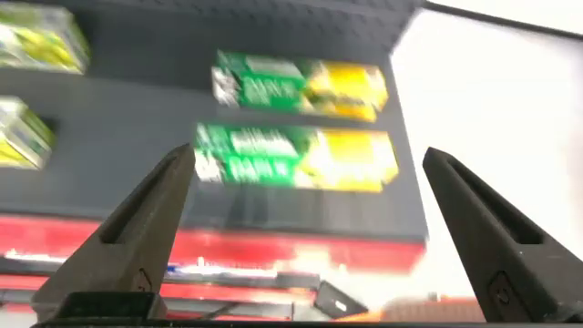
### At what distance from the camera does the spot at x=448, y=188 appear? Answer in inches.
4.2 in

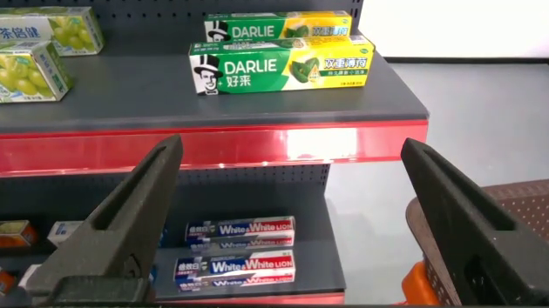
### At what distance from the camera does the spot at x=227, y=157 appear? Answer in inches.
10.9 in

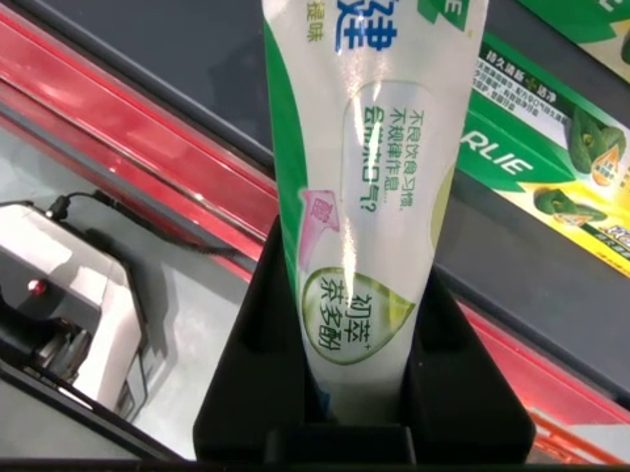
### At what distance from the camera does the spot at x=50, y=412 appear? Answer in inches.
11.8 in

